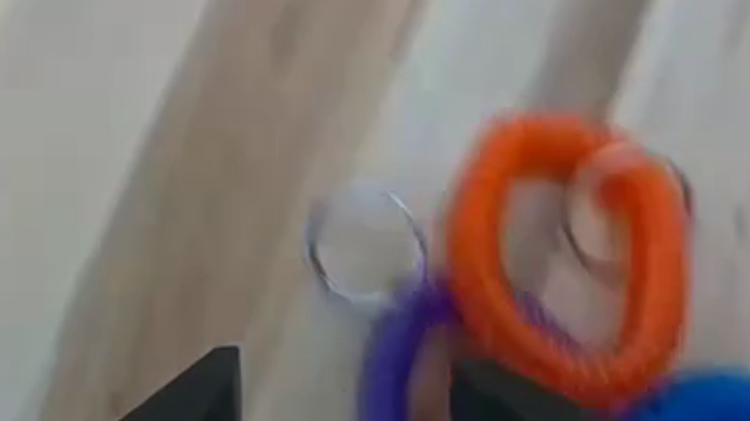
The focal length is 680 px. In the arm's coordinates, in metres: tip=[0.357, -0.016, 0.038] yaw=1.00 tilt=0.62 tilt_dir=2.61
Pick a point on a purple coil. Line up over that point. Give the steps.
Purple coil: pixel (415, 411)
Spot straight below the gripper: (338, 402)
Error right in the picture ≈ 0.014 m
Error up in the picture ≈ -0.002 m
Picture right, in the arm's axes = (cos(yaw), sin(yaw)) = (cos(1.00), sin(1.00)) = (0.540, 0.841)
Picture up, in the arm's axes = (-sin(yaw), cos(yaw)) = (-0.841, 0.540)
Move = error right × picture right + error up × picture up = 0.014 × (0.540, 0.841) + (-0.002) × (-0.841, 0.540) = (0.009, 0.011) m
Target = tip + move = (0.357, -0.016) + (0.009, 0.011) = (0.366, -0.005) m
Distance to move = √(0.009² + 0.011²) = 0.014 m
Lined up to begin with (within 0.02 m)? 0.014 < 0.02, so yes
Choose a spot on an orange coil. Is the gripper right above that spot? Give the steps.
Orange coil: pixel (562, 256)
Spot straight below the gripper: (338, 402)
Error right in the picture ≈ 0.044 m
Error up in the picture ≈ 0.028 m
Picture right, in the arm's axes = (cos(yaw), sin(yaw)) = (cos(1.00), sin(1.00)) = (0.540, 0.841)
Picture up, in the arm's axes = (-sin(yaw), cos(yaw)) = (-0.841, 0.540)
Move = error right × picture right + error up × picture up = 0.044 × (0.540, 0.841) + 0.028 × (-0.841, 0.540) = (0.000, 0.052) m
Target = tip + move = (0.357, -0.016) + (0.000, 0.052) = (0.357, 0.036) m
Distance to move = √(0.000² + 0.052²) = 0.052 m
Lined up (within 0.02 m)? 0.052 ≥ 0.02, so no
